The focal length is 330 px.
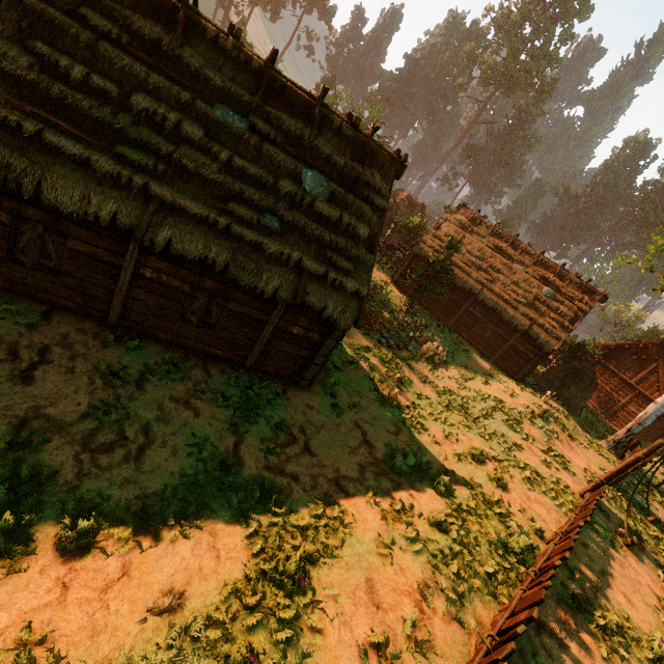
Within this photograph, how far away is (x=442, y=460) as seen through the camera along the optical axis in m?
11.2

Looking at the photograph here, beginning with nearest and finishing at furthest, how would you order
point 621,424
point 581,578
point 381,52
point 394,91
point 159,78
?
point 159,78 < point 581,578 < point 621,424 < point 394,91 < point 381,52

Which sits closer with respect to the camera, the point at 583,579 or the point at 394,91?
the point at 583,579

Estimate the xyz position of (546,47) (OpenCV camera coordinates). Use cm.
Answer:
(3676, -4887, 5697)

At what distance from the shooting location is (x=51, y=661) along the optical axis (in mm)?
3783

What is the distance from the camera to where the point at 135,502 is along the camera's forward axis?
6.21 m

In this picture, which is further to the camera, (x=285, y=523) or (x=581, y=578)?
(x=581, y=578)

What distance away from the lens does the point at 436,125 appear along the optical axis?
73.8 metres

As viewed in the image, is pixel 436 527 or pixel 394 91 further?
pixel 394 91

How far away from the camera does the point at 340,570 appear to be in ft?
20.1

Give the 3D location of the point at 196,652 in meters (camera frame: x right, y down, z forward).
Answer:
(-1.74, 4.10, 4.26)

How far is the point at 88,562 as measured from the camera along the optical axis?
5.14m

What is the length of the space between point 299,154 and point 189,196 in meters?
3.60

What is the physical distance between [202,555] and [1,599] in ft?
8.39

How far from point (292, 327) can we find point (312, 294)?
153 cm

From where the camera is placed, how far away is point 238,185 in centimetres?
876

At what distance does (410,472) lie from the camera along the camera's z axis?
32.1 feet

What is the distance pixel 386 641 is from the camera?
16.7ft

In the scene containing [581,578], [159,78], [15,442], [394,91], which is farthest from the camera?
[394,91]

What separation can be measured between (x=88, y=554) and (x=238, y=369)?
235 inches

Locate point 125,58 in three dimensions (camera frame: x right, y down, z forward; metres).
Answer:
(-4.84, -6.39, 7.77)

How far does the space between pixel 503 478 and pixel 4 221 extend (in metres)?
15.5

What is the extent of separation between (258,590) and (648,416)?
891 inches
